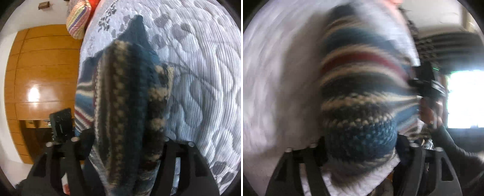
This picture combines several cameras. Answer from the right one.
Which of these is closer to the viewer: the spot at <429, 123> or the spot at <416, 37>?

The spot at <429, 123> is nearer the lens.

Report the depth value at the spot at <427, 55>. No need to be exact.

Close to 1.70 m.

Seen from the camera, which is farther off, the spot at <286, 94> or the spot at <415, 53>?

The spot at <415, 53>, I'd say.

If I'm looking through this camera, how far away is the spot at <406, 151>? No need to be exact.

0.07 m, roughly.

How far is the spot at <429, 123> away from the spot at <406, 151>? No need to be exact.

Close to 0.22 m.

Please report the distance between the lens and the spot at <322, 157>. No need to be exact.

Roughly 0.07 m from the viewpoint.

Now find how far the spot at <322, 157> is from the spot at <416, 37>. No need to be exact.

The distance is about 2.88 m.

